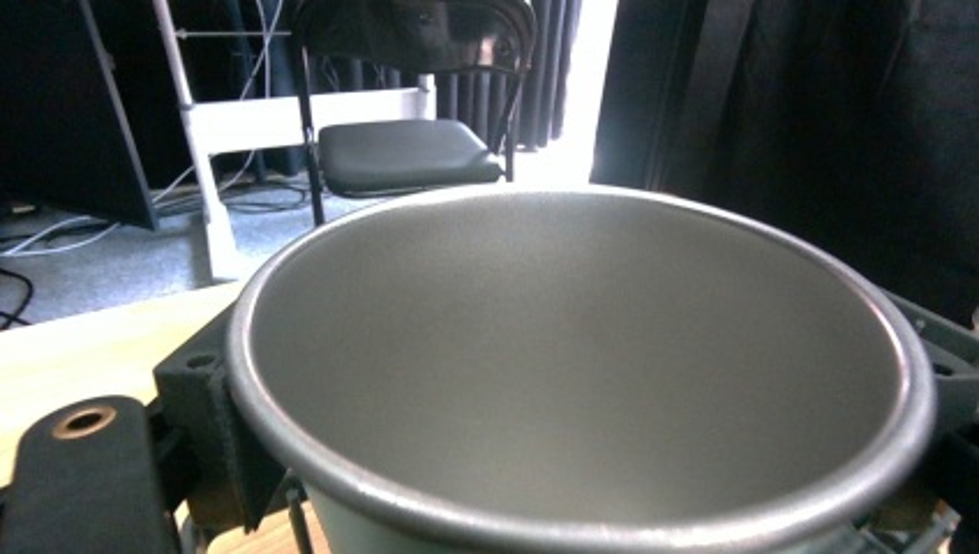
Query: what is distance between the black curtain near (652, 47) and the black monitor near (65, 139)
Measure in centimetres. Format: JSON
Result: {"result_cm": 152.6}
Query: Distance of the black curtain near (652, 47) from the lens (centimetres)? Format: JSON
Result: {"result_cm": 124.4}
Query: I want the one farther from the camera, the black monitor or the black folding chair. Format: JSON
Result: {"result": "black monitor"}
